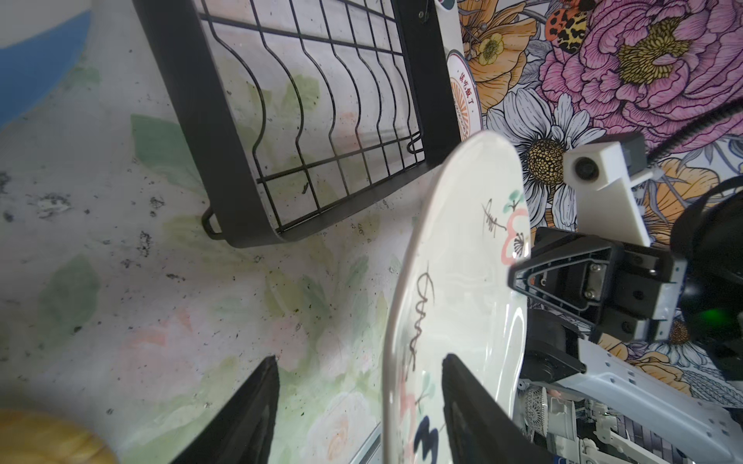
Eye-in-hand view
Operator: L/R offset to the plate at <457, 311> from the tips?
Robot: 4.7 cm to the right.
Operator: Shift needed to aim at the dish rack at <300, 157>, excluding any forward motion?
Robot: 4.9 cm to the left, 3.7 cm up.
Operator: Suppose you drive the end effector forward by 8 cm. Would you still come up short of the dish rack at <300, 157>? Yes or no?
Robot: Yes.
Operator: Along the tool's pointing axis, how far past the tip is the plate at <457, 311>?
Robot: Approximately 3.3 cm.
